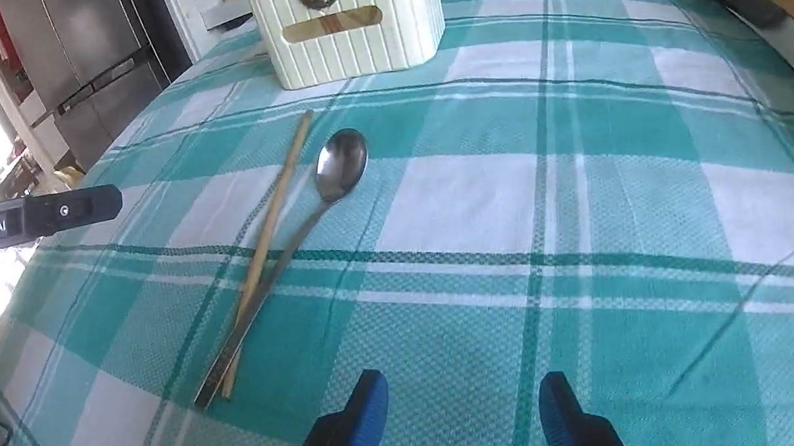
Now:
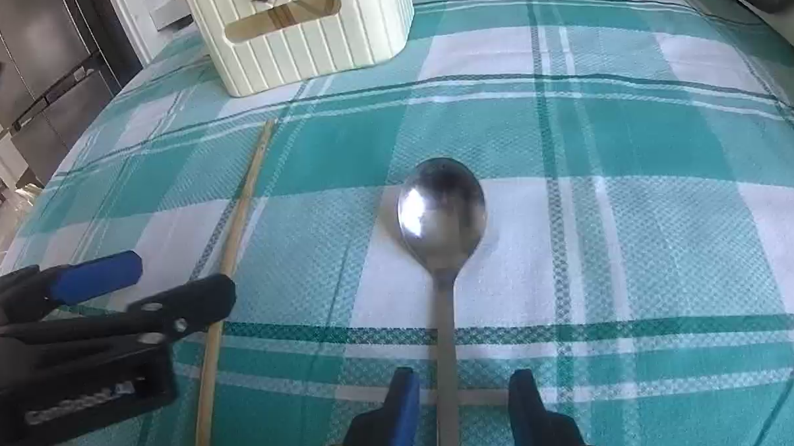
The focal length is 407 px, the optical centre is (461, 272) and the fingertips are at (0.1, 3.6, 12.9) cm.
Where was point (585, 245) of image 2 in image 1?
[561, 201]
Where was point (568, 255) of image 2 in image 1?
[547, 207]
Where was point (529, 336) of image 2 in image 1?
[509, 260]
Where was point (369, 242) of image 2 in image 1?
[395, 195]
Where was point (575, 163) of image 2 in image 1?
[562, 144]
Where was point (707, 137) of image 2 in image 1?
[679, 128]
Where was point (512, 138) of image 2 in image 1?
[513, 126]
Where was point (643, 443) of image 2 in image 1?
[594, 341]
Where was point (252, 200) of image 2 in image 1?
[299, 166]
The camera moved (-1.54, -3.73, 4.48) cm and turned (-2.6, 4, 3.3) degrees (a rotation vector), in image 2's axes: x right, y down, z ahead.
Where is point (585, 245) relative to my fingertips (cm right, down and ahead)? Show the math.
Match in image 1: (561, 201)
Lens distortion: small
Corrected for the turn = (561, 201) rotated by (2.6, -4, -3.3) degrees = (527, 178)
Shift in y = 178 - 245 = -67 px
Pixels from centre = 178 - 272 = -94 px
Depth = (focal length * move down - pixels from centre * move ahead) / shift = (407 * (-3.73) - (-94) * 4.48) / (-67) = (-1518.11 - (-421.12)) / (-67) = -1096.99 / (-67) = 16.4 cm
Right of the camera: about 5.2 cm
Down from the camera: about -1.1 cm
From the fingertips = (right, down, depth) - fingertips = (5.2, -1.1, 16.4) - (0.1, 3.6, 12.9) = (5.1, -4.7, 3.5) cm
Would closing now pinch that exact spot? no
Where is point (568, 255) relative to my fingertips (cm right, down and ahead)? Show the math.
Match in image 1: (547, 207)
Lens distortion: small
Corrected for the turn = (547, 207) rotated by (2.6, -4, -3.3) degrees = (514, 185)
Shift in y = 185 - 255 = -70 px
Pixels from centre = 185 - 272 = -87 px
Depth = (focal length * move down - pixels from centre * move ahead) / shift = (407 * (-3.73) - (-87) * 4.48) / (-70) = (-1518.11 - (-389.76)) / (-70) = -1128.35 / (-70) = 16.1 cm
Right of the camera = (x - centre x) * depth / focal length = (568 - 461) * 16.1 / 407 = 4.2 cm
Down from the camera = (y - centre y) * depth / focal length = (255 - 272) * 16.1 / 407 = -0.7 cm
From the fingertips = (right, down, depth) - fingertips = (4.2, -0.7, 16.1) - (0.1, 3.6, 12.9) = (4.1, -4.3, 3.2) cm
Would closing now pinch that exact spot? no
